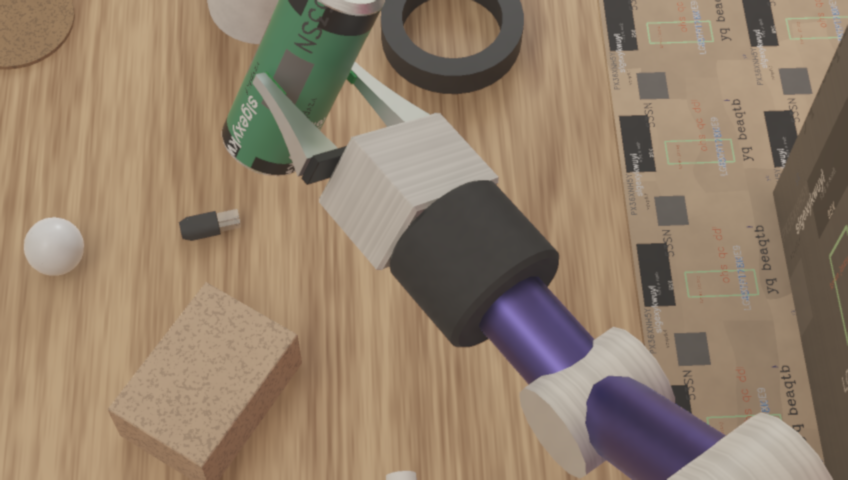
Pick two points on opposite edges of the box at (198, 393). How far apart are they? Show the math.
Real span ≈ 11.2 cm
Endpoints: (154, 456), (257, 312)
Apparent span = sqrt((257 - 154)^2 + (456 - 312)^2) = 177 px
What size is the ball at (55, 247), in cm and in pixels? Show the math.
Real span ≈ 3.9 cm
Endpoints: (24, 247), (83, 247)
Apparent span = 83 - 24 = 59 px
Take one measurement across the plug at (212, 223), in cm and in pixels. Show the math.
Real span ≈ 4.2 cm
Endpoints: (180, 230), (239, 218)
Apparent span = sqrt((239 - 180)^2 + (230 - 218)^2) = 60 px
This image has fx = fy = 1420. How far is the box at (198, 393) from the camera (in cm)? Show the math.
Depth = focal length * real span / apparent span = 1420 * 11.2 / 177 = 89.9 cm
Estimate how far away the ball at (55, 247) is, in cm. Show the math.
Depth = focal length * real span / apparent span = 1420 * 3.9 / 59 = 93.9 cm
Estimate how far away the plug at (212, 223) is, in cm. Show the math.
Depth = focal length * real span / apparent span = 1420 * 4.2 / 60 = 99.4 cm
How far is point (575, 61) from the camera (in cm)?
108.1
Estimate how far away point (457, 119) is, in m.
1.054
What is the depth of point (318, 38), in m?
0.770
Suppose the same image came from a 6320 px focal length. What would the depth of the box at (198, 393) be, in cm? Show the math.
Depth = focal length * real span / apparent span = 6320 * 11.2 / 177 = 399.9 cm
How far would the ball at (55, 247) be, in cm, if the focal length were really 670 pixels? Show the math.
Depth = focal length * real span / apparent span = 670 * 3.9 / 59 = 44.3 cm
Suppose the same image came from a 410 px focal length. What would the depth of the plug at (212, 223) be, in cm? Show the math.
Depth = focal length * real span / apparent span = 410 * 4.2 / 60 = 28.7 cm
